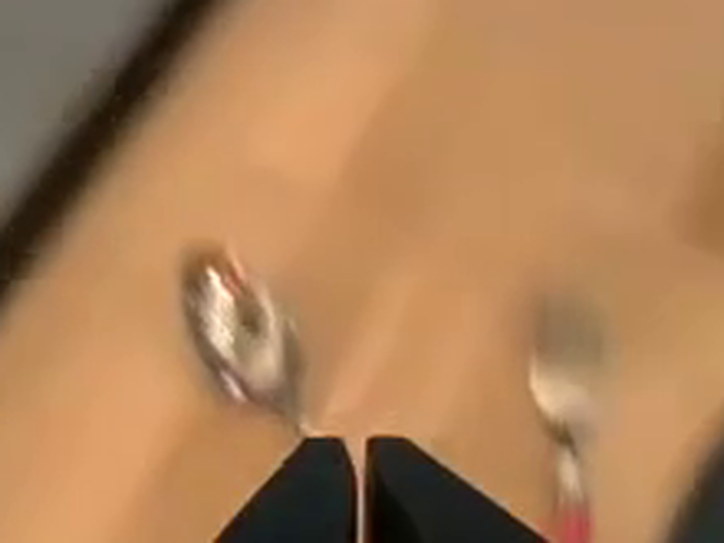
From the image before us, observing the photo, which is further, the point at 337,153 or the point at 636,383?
the point at 337,153

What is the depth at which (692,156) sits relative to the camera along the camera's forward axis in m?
0.481

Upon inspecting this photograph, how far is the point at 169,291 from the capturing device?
453 mm

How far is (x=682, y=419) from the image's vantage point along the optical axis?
0.416 m

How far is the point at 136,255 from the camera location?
0.463 metres

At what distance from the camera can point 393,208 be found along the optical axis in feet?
1.547

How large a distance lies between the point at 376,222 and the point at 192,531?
156mm

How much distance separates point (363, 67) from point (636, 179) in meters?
0.136

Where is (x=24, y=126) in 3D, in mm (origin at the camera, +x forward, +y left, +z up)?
(1541, 503, 216)

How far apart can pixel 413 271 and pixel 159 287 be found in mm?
108

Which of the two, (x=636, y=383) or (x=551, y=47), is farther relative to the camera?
(x=551, y=47)

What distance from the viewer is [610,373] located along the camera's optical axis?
1.402 feet

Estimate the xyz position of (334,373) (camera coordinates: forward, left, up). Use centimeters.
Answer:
(43.1, 1.3, -4.1)

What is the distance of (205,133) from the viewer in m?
0.497

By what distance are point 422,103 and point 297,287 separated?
11.2 cm

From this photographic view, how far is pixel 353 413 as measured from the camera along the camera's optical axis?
16.60 inches

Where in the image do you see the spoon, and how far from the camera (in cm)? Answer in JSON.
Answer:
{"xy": [235, 327], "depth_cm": 44.2}
